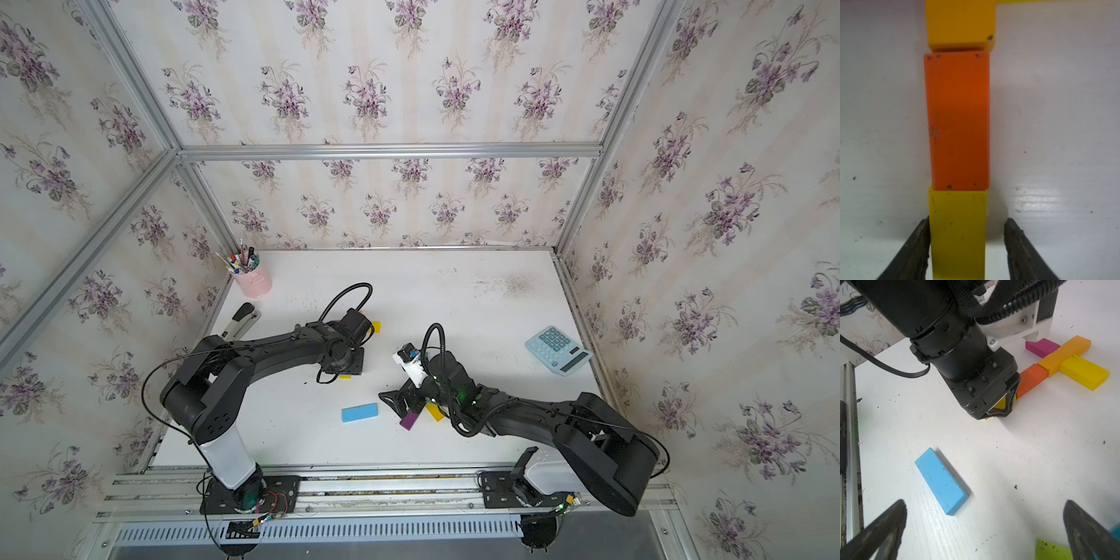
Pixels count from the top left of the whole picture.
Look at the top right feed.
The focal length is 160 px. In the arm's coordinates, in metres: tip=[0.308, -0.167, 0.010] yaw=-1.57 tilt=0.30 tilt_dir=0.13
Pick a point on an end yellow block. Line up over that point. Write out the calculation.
End yellow block: pixel (958, 233)
Spot straight below the gripper: (968, 226)
Offset right in the picture ~ -0.005 m
Offset up in the picture ~ 0.004 m
Picture right, in the arm's axes = (cos(yaw), sin(yaw)) = (cos(-1.57), sin(-1.57)) = (0.001, -1.000)
Picture up, in the arm's axes = (-sin(yaw), cos(yaw)) = (1.000, 0.001)
Move = offset right * picture right + offset up * picture up = -0.005 * (0.001, -1.000) + 0.004 * (1.000, 0.001) = (0.004, 0.005) m
Goal = tip + move = (0.308, -0.167) + (0.004, 0.005) = (0.312, -0.162) m
Distance to move = sqrt(0.004**2 + 0.005**2) = 0.006 m
Already lined up (within 0.02 m)? 0.006 < 0.02, so yes
